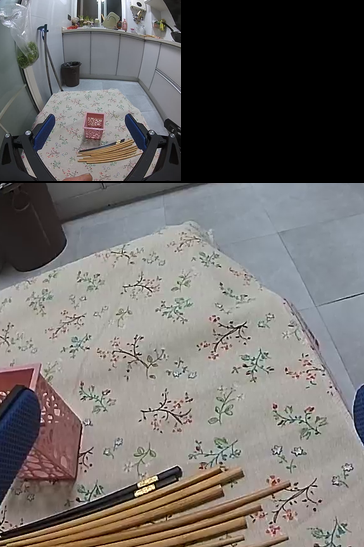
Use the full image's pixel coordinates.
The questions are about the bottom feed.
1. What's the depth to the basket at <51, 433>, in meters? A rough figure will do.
The depth is 0.35 meters.
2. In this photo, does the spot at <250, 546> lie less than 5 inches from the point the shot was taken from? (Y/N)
N.
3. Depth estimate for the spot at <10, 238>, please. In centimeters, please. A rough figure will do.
The spot at <10, 238> sits about 106 centimeters away.
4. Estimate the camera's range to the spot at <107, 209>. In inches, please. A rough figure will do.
Roughly 50 inches.
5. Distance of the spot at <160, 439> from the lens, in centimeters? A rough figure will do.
I'd say 38 centimeters.
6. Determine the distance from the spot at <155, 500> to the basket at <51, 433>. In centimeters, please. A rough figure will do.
~11 centimeters
